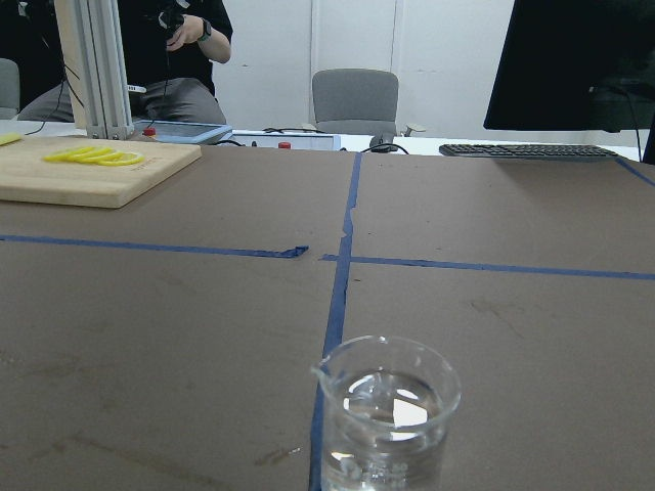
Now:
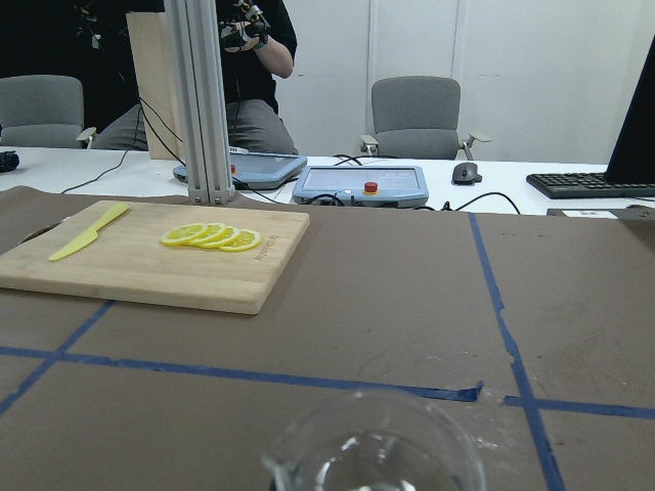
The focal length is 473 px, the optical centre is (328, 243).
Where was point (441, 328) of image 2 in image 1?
[290, 217]
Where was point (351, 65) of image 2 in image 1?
[294, 57]
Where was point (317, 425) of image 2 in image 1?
[140, 270]
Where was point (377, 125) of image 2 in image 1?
[317, 114]
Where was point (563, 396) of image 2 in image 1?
[377, 255]
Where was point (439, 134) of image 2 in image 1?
[378, 125]
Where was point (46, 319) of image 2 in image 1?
out of view
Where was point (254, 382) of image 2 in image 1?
[94, 247]
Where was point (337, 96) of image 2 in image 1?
[280, 87]
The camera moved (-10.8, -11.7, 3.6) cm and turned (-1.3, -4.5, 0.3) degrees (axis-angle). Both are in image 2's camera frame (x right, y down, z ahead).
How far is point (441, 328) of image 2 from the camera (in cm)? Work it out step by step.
Match in image 1: (290, 217)
Lens distortion: small
Corrected for the turn = (290, 217) rotated by (1.3, 4.5, -0.3) degrees = (327, 206)
Parallax in y = 206 - 328 = -122 px
Pixels from centre = 206 - 243 = -37 px
Depth = (focal length * move down - pixels from centre * move ahead) / parallax = (473 * (-11.7) - (-37) * 3.6) / (-122) = (-5534.1 - (-133.2)) / (-122) = -5400.9 / (-122) = 44.3 cm
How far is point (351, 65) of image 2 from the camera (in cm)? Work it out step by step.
Match in image 1: (294, 57)
Lens distortion: small
Corrected for the turn = (294, 57) rotated by (1.3, 4.5, -0.3) degrees = (330, 45)
Parallax in x = 330 - 351 = -21 px
Pixels from centre = 330 - 328 = 2 px
Depth = (focal length * move right - pixels from centre * move ahead) / parallax = (473 * (-10.8) - 2 * 3.6) / (-21) = (-5108.4 - 7.2) / (-21) = -5115.6 / (-21) = 243.6 cm
